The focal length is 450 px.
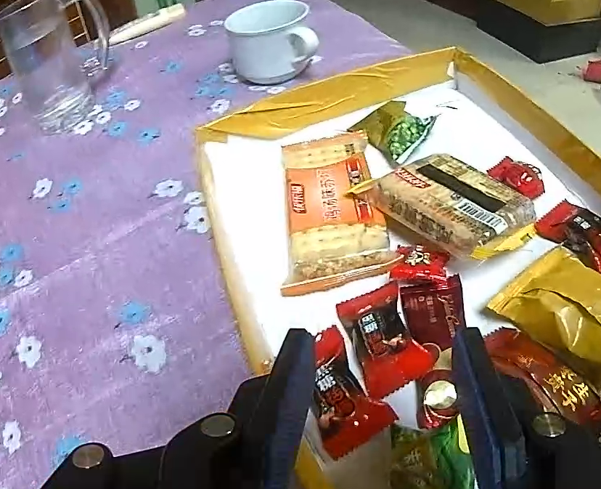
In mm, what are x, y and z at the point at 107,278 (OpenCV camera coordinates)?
(-138, 25, 298)

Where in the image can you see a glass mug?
[45, 60]

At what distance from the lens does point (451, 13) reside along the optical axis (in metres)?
2.238

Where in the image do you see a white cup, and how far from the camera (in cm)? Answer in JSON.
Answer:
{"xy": [270, 42], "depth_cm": 38.8}

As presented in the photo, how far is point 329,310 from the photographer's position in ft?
0.831

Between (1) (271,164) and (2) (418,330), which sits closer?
(2) (418,330)

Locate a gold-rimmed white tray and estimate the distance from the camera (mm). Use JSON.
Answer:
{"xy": [586, 162], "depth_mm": 246}

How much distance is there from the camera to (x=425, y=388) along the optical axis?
0.204 meters

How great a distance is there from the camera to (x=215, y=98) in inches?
16.71

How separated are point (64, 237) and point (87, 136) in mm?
146

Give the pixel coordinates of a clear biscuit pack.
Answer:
(455, 202)

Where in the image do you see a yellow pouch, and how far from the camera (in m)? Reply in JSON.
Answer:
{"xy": [571, 314], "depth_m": 0.188}

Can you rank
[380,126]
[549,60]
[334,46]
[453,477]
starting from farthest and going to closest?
1. [549,60]
2. [334,46]
3. [380,126]
4. [453,477]

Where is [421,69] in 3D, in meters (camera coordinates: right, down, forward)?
(0.098, -0.148, 0.348)

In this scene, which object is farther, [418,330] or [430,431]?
[418,330]

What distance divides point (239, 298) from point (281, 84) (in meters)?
0.271

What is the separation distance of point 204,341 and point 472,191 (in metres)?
0.182

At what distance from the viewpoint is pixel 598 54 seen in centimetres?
179.8

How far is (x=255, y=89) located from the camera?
16.95 inches

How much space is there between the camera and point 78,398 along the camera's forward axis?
24.1 centimetres

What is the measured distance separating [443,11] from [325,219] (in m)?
2.547

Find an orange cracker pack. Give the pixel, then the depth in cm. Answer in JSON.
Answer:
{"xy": [332, 205], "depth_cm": 27.7}

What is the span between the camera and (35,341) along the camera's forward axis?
27.0 centimetres
